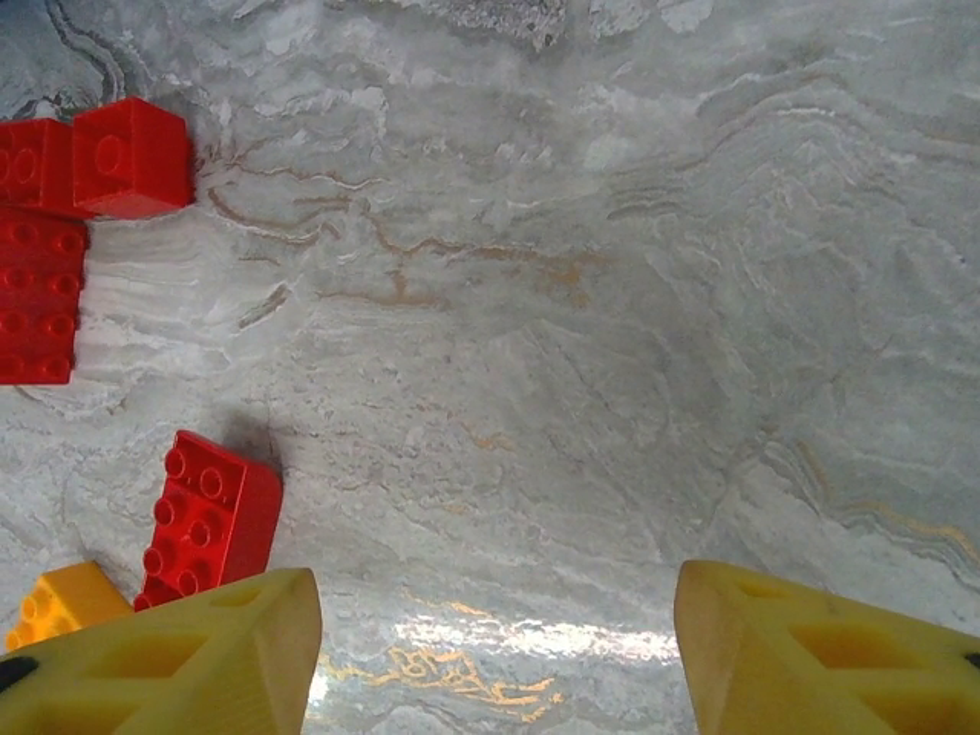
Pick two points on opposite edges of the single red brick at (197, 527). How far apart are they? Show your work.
True size ≈ 3.6 cm
Opposite edges: (155, 518), (272, 544)
Size in pixels = √((272 - 155)² + (544 - 518)²) = 120 px
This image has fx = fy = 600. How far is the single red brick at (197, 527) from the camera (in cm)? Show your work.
Depth = focal length × true size / size in pixels = 600 × 3.6 / 120 = 18.0 cm
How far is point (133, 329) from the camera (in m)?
0.22
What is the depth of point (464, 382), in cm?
16.6
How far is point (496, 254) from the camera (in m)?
0.16
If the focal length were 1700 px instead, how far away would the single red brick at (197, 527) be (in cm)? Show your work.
Depth = focal length × true size / size in pixels = 1700 × 3.6 / 120 = 51.0 cm
